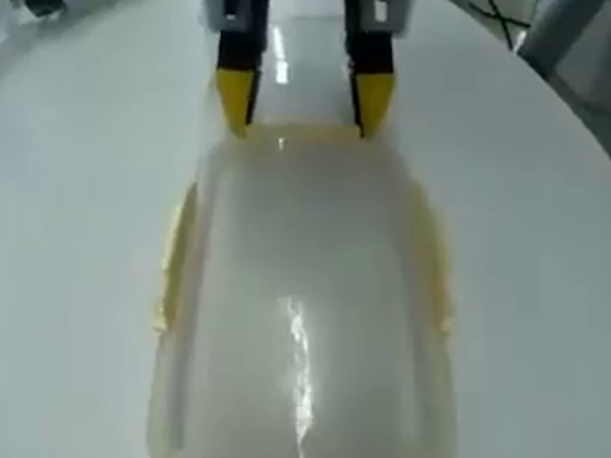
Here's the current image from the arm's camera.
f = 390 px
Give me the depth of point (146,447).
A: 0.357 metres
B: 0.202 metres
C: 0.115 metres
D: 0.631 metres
C
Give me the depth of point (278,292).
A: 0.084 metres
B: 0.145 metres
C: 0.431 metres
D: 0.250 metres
B
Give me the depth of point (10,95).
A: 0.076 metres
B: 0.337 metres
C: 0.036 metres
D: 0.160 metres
B
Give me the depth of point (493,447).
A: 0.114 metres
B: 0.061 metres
A
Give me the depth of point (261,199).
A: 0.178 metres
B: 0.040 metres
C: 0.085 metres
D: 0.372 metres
A
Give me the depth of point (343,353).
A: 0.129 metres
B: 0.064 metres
A
